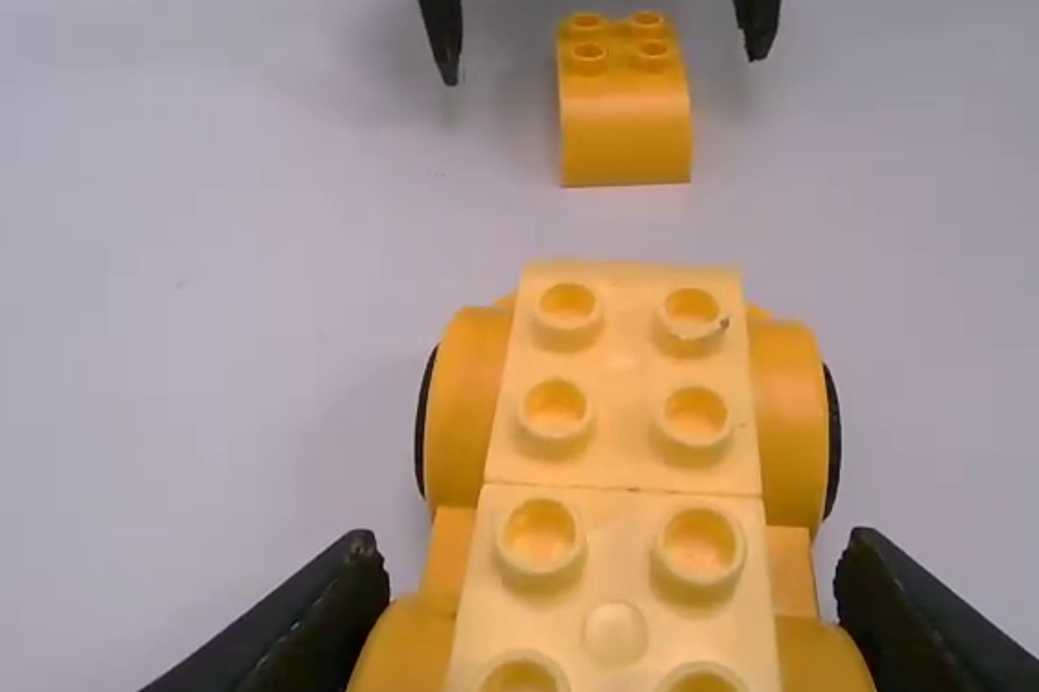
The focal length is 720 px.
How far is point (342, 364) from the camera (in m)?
0.14
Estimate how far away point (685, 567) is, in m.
0.07
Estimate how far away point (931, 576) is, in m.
0.08
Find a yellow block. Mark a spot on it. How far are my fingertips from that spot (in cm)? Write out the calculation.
Where the fingertips would meet: at (600, 574), depth ≈ 9.5 cm
Yellow block: at (624, 390), depth ≈ 8.8 cm
Ahead = object depth − fingertip depth = 8.8 − 9.5 = -0.7 cm
Right of the fingertips ≈ 0.3 cm
Down from the fingertips ≈ -2.5 cm
Total distance = √(ahead² + right² + down²) = √((-0.7)² + 0.3² + (-2.5)²) = 2.6 cm
